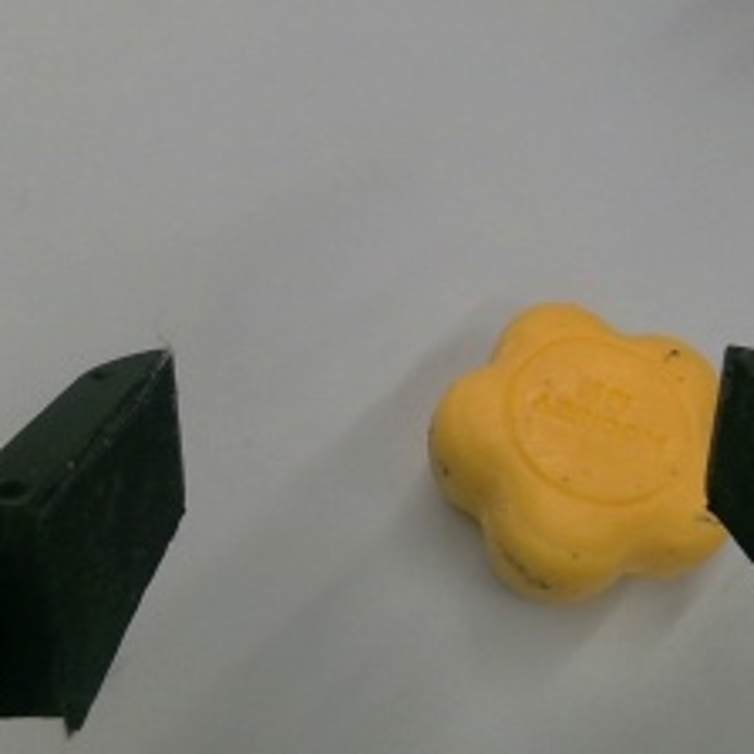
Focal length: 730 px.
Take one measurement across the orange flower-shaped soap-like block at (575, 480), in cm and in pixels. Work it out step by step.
Actual size ≈ 6.6 cm
Edge pixels: (568, 303), (581, 595)
Size in pixels = √((581 - 568)² + (595 - 303)²) = 292 px
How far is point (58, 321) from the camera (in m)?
0.20
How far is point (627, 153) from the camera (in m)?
0.24
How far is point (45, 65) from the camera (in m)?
0.26
